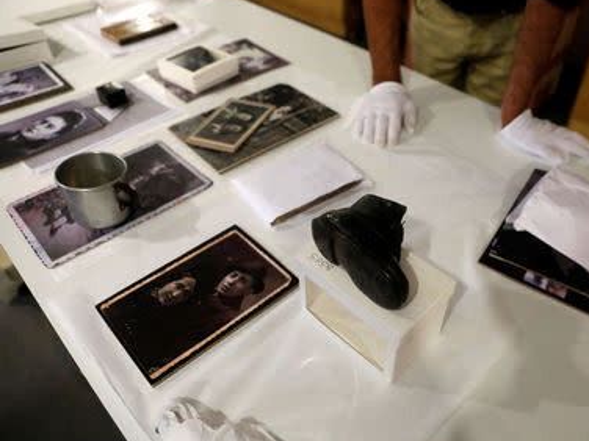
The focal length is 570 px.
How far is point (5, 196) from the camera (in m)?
0.725
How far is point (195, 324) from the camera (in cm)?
58.9
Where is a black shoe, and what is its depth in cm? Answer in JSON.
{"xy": [367, 247], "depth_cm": 52.3}
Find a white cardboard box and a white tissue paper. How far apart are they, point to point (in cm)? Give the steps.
White cardboard box: at (373, 319), depth ≈ 52.4 cm
White tissue paper: at (296, 182), depth ≈ 74.4 cm
Offset in the image plane ≈ 16.7 cm
Depth offset = 74.4 - 52.4 = 22.0 cm
Distance = √(offset in the image plane² + depth offset²) = √(16.7² + 22.0²) = 27.6 cm
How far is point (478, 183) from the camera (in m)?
0.777
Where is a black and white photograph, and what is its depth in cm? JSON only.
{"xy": [141, 177], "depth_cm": 75.3}
